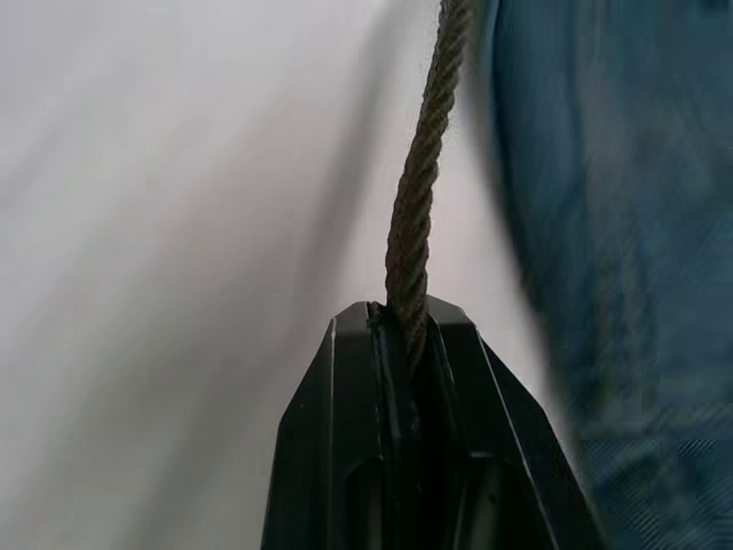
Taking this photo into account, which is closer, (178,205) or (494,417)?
(494,417)

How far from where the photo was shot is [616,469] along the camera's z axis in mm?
131

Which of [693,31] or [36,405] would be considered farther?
[693,31]

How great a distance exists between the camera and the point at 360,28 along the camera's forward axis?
0.576 feet

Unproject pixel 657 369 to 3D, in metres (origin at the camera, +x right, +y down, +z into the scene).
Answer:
(0.090, 0.032, 0.135)

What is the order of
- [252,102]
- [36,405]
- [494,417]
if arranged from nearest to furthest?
[494,417] < [36,405] < [252,102]

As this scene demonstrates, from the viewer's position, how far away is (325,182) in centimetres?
15.5

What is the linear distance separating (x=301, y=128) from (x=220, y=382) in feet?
0.290

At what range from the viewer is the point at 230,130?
0.510ft

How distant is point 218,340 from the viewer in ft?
0.442

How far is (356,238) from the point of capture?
0.493ft

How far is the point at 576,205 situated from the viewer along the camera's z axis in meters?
0.153

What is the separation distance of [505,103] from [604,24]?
60 mm

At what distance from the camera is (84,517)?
11.7 centimetres

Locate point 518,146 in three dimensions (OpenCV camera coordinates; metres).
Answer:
(0.056, -0.043, 0.163)

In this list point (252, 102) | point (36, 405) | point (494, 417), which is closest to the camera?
point (494, 417)

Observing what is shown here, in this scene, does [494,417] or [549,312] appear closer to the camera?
[494,417]

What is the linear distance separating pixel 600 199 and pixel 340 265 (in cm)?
9.1

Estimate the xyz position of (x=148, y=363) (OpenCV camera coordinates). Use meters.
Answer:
(-0.062, 0.028, 0.130)

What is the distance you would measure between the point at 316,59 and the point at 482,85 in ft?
0.212

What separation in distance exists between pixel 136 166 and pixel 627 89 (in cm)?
18.0

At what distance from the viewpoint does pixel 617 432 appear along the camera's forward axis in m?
0.133

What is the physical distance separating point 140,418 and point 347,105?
0.399 feet
